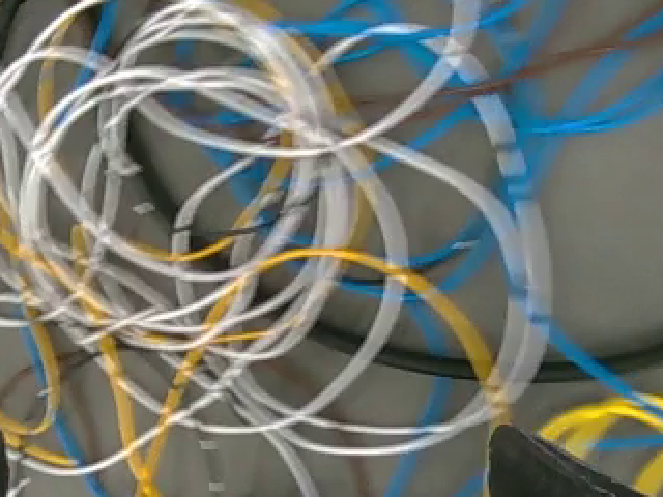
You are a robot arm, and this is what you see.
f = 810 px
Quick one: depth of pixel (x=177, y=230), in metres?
0.261
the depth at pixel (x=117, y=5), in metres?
0.267
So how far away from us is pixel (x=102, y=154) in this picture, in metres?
0.266
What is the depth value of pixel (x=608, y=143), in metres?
0.246
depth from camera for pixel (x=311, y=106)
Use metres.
0.248
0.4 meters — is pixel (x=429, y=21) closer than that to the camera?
yes
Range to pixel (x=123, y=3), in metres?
0.267
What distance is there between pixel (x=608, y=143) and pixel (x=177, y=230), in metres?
0.133
